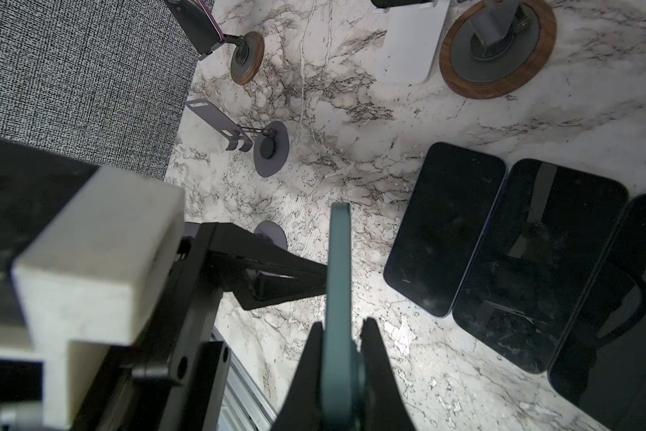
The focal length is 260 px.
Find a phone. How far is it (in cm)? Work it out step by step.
Position in the image: (460, 180)
Edge pixels: (411, 300), (471, 150)
Apparent span = √((471 − 411)² + (300 − 150)²) = 162 px
Actual span ≈ 14.5 cm
Distance = focal length × actual span / apparent span = 260 × 14.5 / 162 = 23.3 cm
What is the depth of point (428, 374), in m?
0.244
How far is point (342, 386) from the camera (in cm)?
6.3
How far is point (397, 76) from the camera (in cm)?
29.5
